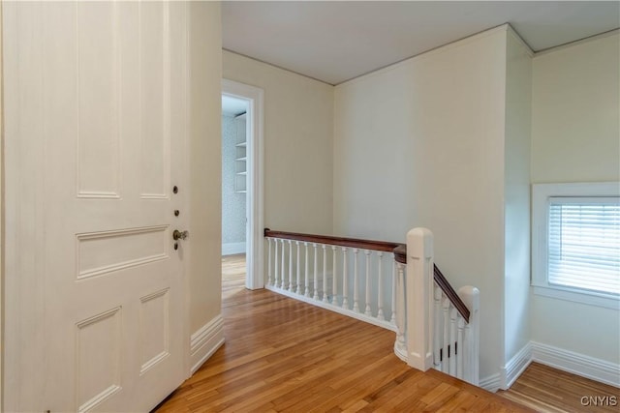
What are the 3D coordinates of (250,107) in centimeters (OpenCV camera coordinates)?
(-68, -112, 377)

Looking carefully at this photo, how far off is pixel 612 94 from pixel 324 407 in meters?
3.75

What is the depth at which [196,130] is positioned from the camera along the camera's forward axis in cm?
205

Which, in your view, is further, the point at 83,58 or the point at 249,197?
the point at 249,197

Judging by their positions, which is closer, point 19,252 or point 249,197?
point 19,252

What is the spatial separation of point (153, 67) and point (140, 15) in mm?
223

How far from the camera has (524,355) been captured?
3.42m

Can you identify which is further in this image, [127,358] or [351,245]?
[351,245]

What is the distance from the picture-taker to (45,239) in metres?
1.16

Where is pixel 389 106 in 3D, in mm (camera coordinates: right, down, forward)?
(953, -1190, 3947)

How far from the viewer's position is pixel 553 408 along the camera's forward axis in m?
2.93

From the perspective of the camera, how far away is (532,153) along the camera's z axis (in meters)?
3.57

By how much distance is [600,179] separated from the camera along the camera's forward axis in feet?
10.4

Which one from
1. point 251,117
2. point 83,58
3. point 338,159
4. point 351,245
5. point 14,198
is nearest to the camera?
point 14,198

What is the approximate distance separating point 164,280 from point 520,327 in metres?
3.43

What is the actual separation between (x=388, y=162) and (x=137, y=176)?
119 inches

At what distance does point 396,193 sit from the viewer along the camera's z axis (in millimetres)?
3895

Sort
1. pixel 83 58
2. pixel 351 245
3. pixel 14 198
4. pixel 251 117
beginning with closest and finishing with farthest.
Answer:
1. pixel 14 198
2. pixel 83 58
3. pixel 351 245
4. pixel 251 117

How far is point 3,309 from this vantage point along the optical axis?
41.3 inches

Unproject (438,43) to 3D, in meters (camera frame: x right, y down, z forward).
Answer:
(1.29, -1.65, 3.33)

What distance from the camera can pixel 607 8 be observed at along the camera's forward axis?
2.71m

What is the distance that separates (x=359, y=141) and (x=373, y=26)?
4.91 feet

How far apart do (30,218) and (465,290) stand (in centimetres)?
279
